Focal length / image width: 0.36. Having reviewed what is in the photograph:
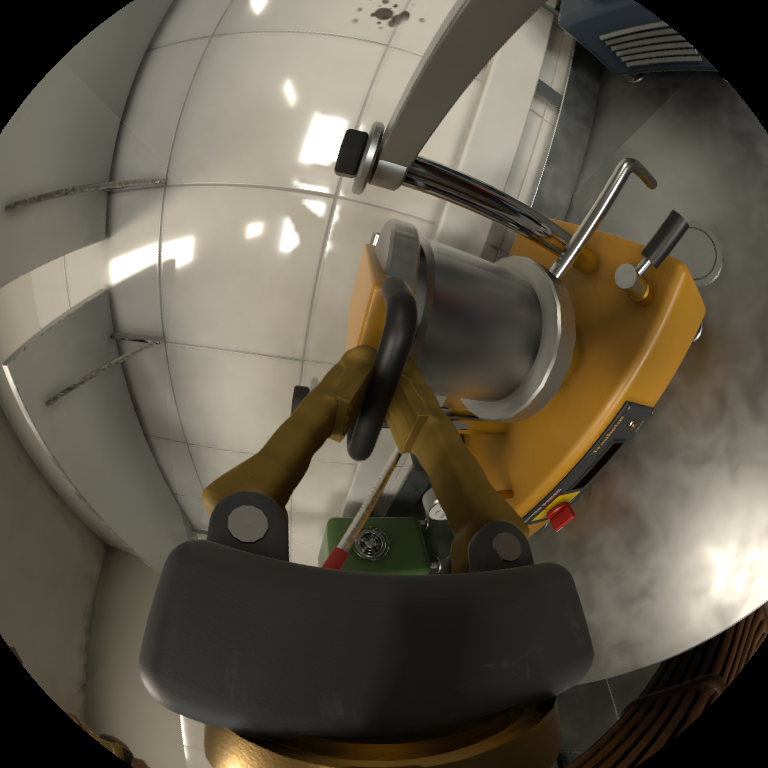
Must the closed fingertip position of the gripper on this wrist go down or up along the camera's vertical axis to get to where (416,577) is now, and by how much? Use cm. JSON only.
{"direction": "down", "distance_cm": 4.0}

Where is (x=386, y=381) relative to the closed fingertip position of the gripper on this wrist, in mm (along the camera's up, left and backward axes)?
(-4, -4, 30)

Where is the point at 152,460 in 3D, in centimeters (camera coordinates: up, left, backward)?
(-22.4, 67.8, -58.8)

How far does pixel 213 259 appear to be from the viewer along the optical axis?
0.371m

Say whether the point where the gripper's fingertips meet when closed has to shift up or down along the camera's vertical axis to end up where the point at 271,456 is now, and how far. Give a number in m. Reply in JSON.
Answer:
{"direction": "down", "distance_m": 0.025}

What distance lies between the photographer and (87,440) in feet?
1.003

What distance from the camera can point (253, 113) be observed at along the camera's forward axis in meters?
0.240

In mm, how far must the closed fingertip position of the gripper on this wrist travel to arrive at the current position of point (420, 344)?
52

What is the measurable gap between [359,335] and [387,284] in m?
0.035

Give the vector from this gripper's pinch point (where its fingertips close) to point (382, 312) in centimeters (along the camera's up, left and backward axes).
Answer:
(3.0, -0.3, 0.3)

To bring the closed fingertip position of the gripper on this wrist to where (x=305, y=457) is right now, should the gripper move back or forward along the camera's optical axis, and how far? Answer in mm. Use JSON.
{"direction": "back", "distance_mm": 58}

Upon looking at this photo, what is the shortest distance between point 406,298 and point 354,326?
0.292 ft

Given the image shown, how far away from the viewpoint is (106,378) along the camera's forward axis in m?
0.370

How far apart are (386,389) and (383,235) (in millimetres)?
147

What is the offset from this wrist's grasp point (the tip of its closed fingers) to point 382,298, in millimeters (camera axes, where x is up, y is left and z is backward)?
(36, -3, 7)

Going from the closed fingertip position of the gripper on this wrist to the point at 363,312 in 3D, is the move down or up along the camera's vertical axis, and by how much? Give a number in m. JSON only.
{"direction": "up", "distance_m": 0.033}

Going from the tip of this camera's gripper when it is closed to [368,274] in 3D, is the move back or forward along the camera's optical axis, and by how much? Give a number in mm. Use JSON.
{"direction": "forward", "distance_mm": 24}

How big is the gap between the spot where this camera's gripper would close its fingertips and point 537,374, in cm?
13.8

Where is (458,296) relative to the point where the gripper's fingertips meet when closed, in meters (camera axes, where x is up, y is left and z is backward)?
(0.052, -0.052, -0.035)

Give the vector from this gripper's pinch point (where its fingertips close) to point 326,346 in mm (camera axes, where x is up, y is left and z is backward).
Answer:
(65, 104, -372)
